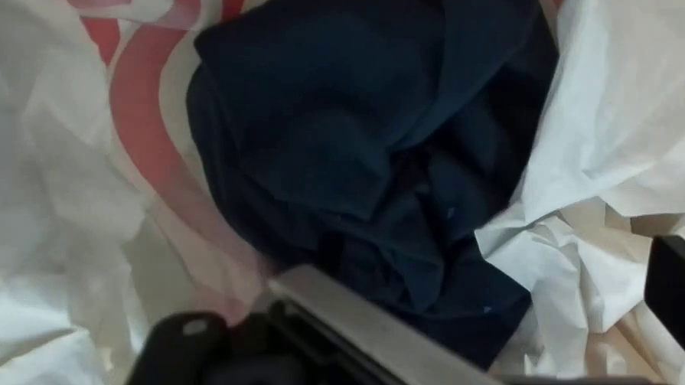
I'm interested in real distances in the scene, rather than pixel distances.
So how far is pixel column 644, row 242 from pixel column 660, row 305? approximately 2.9 inches
So how far is pixel column 282, row 311 from pixel column 437, row 373? approximately 1.5 inches
So how far is pixel column 153, row 380 from pixel column 657, row 309? approximately 5.1 inches
Tell me the distance from the viewpoint to pixel column 657, row 309. approximately 5.9 inches
How far does pixel column 153, row 380 lie from the point of view of this shot? approximately 3.7 inches
Is pixel column 644, row 242 nearer the camera than pixel column 660, row 305 is? no
Next: pixel column 282, row 311 or pixel column 437, row 373, which is closer to the camera? pixel column 437, row 373
Does pixel column 177, row 363 fall at a range of less than 8.9 inches from the camera? yes
